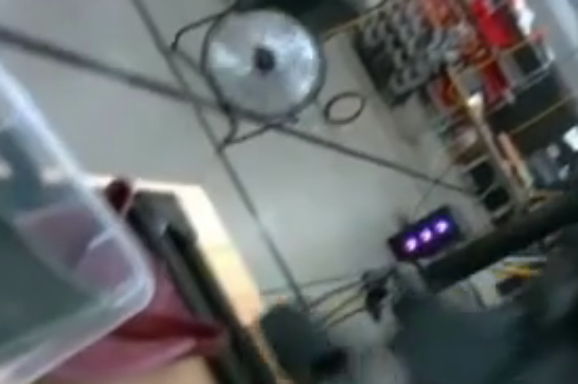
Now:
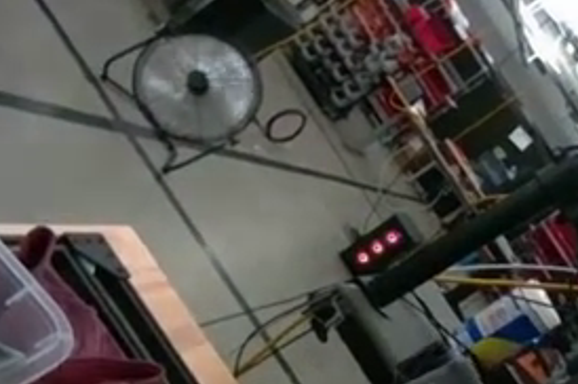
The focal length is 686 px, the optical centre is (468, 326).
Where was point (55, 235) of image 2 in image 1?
[132, 190]
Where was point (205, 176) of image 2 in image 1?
[264, 152]
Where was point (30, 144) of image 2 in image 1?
[100, 108]
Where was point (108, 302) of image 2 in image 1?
[178, 261]
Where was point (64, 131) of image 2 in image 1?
[132, 98]
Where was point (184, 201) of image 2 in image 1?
[242, 175]
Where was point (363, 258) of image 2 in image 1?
[411, 246]
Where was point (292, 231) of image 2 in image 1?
[342, 212]
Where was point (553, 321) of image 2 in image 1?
out of view
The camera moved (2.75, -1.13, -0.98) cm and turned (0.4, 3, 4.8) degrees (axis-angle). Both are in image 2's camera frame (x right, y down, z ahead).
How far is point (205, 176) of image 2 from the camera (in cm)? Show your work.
Same point in image 1: (264, 152)
Lens distortion: small
Without the rotation = (264, 152) rotated by (-0.4, -3, -4.8) degrees = (211, 174)
Shift in x = 211 - 205 = 6 px, too small to triangulate
Depth by eye ≈ 329.5 cm
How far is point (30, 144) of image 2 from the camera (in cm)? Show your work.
Same point in image 1: (100, 108)
Lens distortion: small
Without the rotation = (100, 108) rotated by (-0.4, -3, -4.8) degrees = (36, 141)
Shift in x = 36 - 30 = 6 px, too small to triangulate
Depth by eye ≈ 226.2 cm
